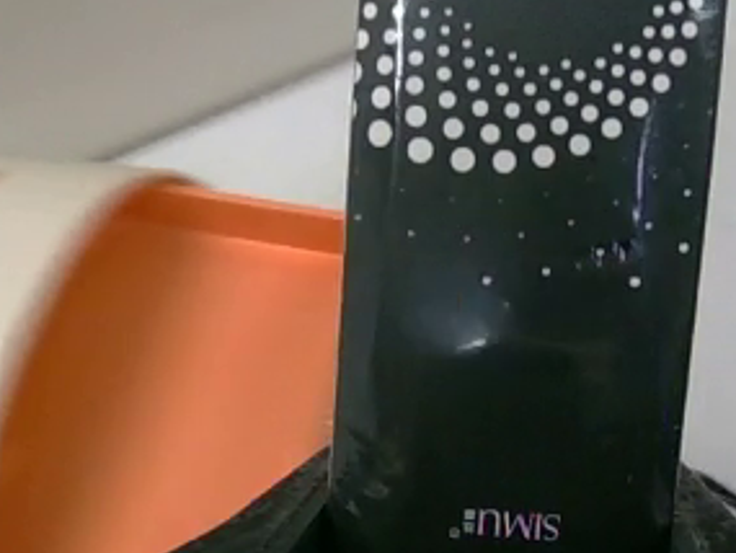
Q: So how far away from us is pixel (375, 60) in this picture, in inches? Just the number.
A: 4.5
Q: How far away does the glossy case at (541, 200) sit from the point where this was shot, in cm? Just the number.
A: 11.0
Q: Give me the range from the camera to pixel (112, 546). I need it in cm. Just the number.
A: 39.2
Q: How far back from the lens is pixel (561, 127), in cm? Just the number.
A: 10.9
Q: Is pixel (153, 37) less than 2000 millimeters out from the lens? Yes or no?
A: Yes
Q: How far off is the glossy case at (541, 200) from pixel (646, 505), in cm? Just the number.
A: 3.6
